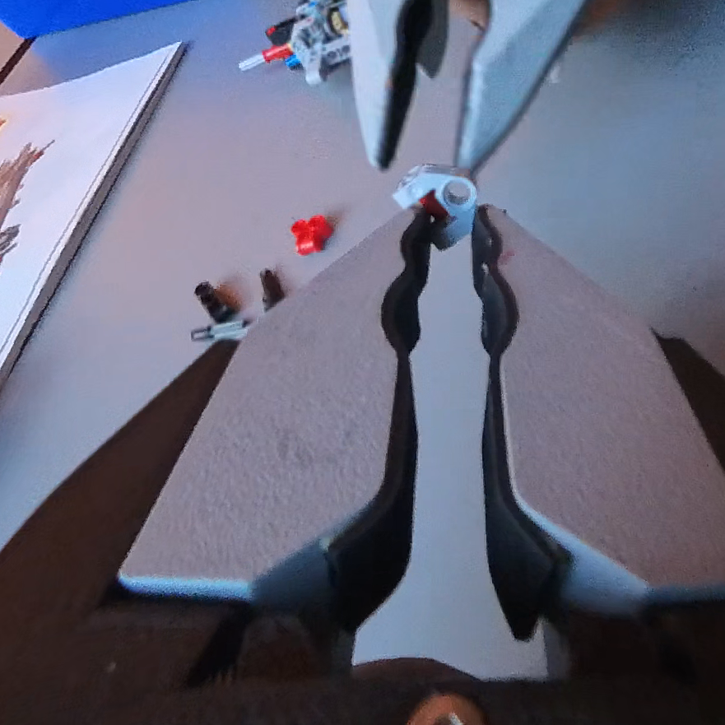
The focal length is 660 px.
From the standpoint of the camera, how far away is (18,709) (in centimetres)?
6.4

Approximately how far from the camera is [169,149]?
37.1cm

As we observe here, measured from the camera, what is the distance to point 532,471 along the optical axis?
0.076 m

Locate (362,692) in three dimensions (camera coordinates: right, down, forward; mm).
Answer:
(1, 25, 57)

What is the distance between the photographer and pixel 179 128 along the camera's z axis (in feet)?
1.247

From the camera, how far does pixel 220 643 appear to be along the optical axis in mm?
67

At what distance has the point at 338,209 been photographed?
0.908 ft

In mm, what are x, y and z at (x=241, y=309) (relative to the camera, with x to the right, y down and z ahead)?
(-47, -24, 275)

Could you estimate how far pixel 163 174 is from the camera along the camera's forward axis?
36.2 centimetres

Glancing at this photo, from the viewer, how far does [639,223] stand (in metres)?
0.201

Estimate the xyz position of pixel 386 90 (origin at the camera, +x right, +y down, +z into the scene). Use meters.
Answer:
(0.006, -0.066, 0.152)

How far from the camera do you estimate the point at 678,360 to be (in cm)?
8.7
